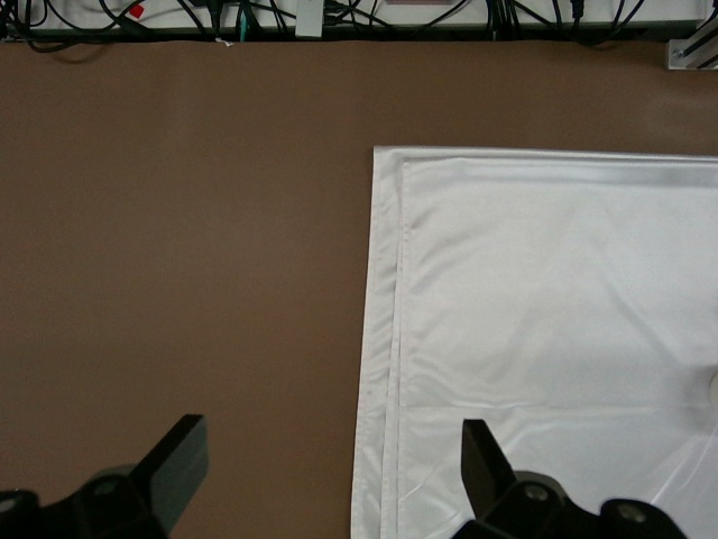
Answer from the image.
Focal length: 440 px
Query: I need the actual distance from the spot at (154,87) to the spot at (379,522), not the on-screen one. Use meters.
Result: about 0.723 m
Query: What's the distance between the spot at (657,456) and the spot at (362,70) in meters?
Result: about 0.688 m
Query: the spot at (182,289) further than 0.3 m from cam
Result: yes
